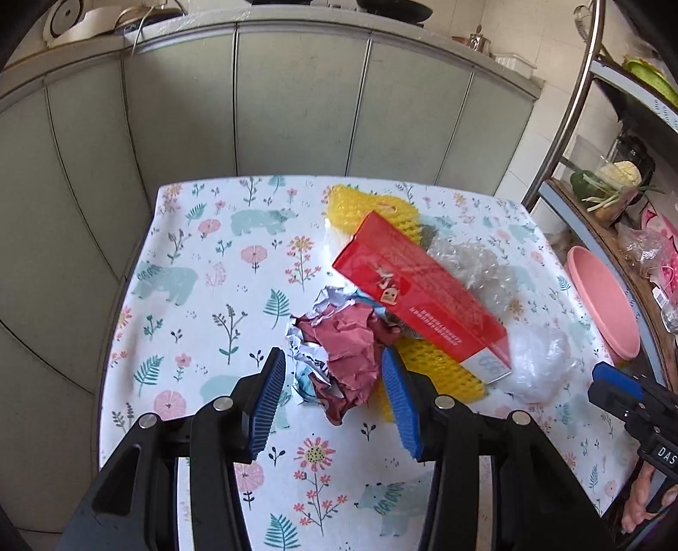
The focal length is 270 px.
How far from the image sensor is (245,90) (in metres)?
0.625

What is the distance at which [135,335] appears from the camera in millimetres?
144

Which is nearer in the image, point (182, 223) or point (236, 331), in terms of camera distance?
point (236, 331)

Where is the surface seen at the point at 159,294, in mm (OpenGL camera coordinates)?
(-139, -13, -171)

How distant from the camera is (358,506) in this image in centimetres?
10.5

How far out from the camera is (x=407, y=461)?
0.126 m

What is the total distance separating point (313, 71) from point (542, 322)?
83.2 cm

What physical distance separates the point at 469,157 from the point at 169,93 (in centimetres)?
113.6

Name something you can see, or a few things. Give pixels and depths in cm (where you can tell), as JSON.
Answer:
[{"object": "yellow foam net sleeve", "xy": [428, 369]}, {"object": "crumpled dark-red paper wrapper", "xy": [353, 360], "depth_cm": 12.2}]

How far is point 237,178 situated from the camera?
0.266 metres

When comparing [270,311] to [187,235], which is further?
[187,235]

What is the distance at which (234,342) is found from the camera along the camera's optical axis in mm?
162

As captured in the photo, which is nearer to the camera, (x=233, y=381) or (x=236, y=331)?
(x=233, y=381)

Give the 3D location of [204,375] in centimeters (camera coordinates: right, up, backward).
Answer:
(-8.5, -6.2, -14.3)

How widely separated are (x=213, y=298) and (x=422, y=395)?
159 millimetres

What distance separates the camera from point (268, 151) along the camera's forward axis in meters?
0.810

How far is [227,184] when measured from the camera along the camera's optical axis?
261mm

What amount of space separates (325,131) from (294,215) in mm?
688
